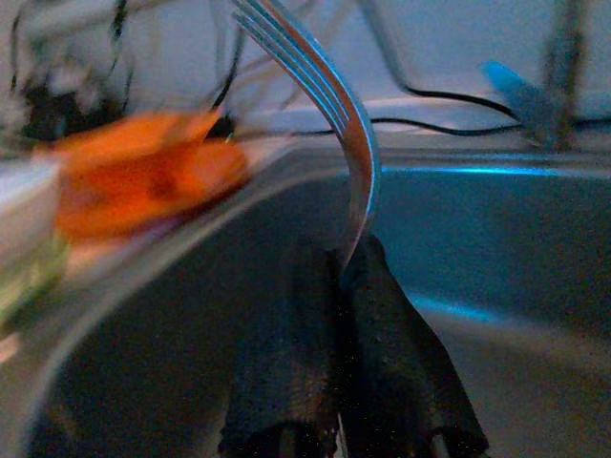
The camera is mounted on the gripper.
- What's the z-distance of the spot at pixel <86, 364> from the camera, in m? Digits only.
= 0.227
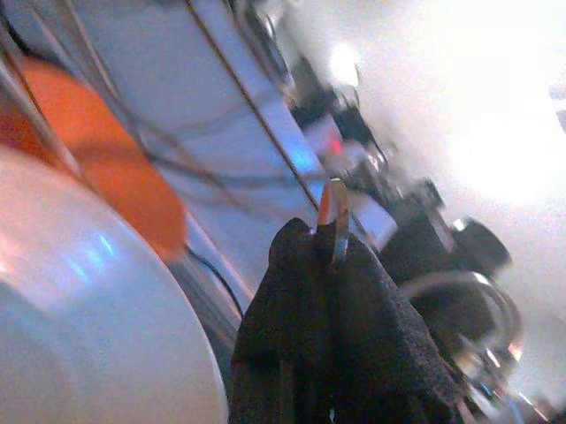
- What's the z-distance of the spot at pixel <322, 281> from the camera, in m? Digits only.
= 0.073
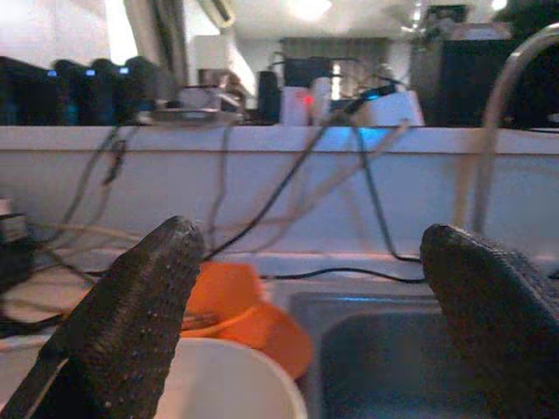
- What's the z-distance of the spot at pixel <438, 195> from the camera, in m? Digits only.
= 0.525
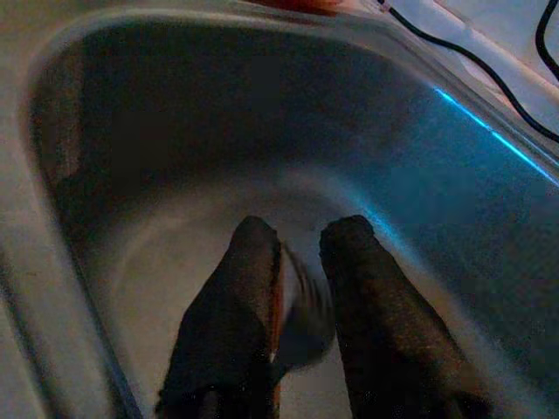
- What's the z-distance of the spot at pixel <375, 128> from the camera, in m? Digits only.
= 0.370
